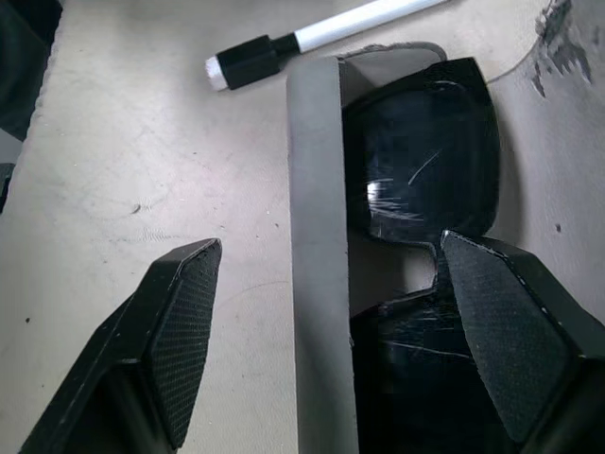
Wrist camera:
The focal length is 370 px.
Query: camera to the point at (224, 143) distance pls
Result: Roughly 16.1cm.
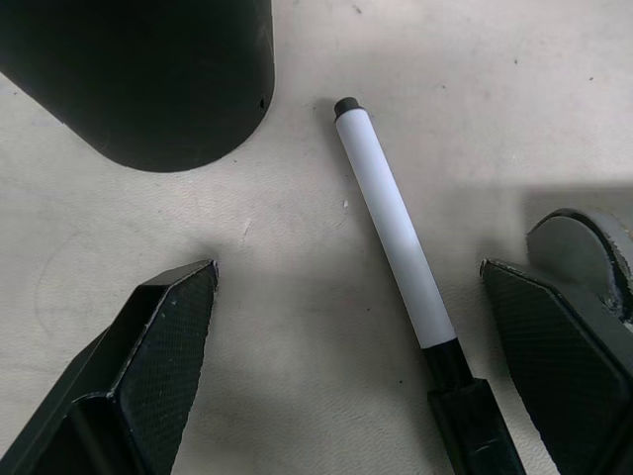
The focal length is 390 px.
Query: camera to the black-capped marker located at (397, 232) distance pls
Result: Roughly 10.1cm.
